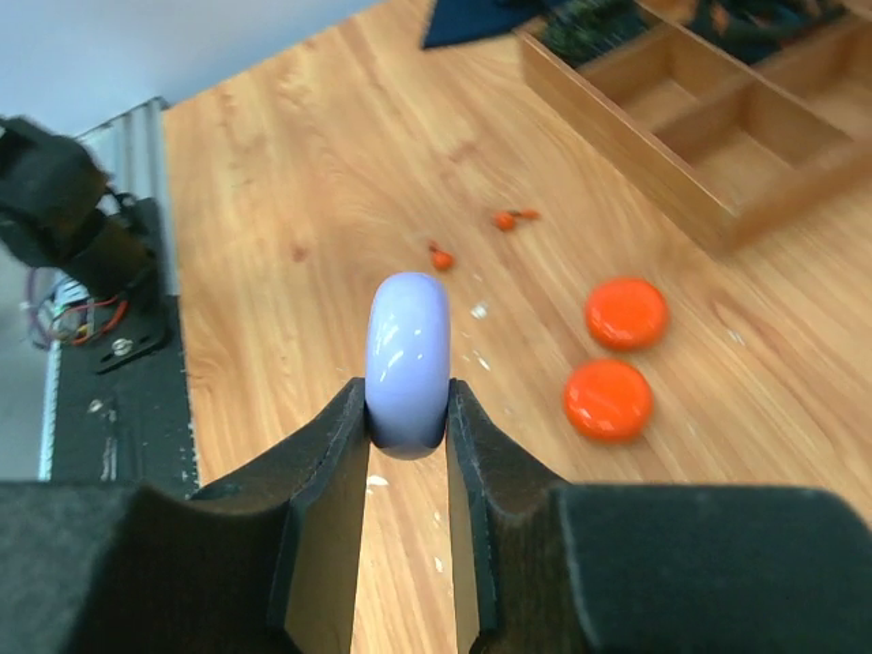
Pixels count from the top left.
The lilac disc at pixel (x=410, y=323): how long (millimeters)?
Measured along its longest side, the lilac disc at pixel (x=410, y=323) is about 47 millimeters.
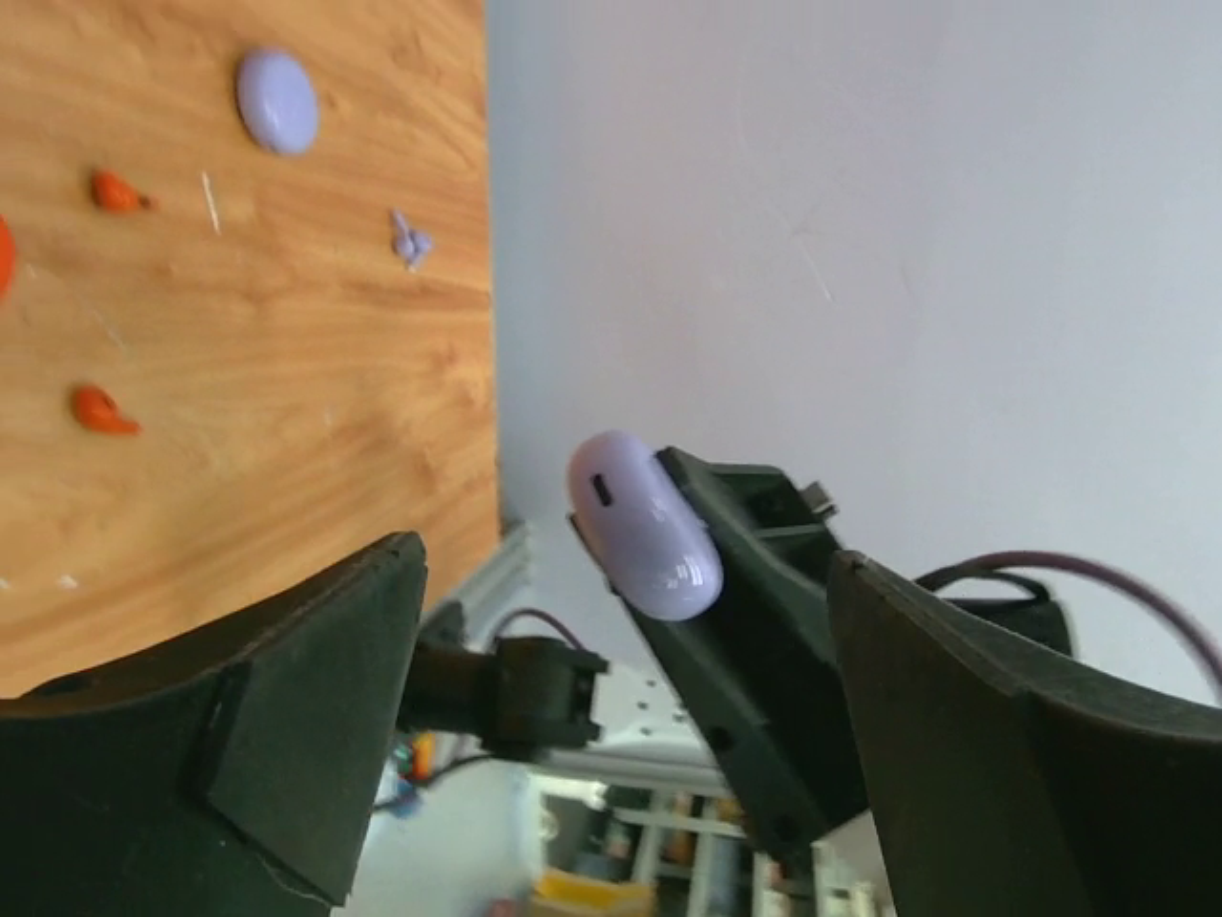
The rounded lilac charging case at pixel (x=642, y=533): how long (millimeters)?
Measured along its longest side, the rounded lilac charging case at pixel (x=642, y=533) is about 49 millimeters.
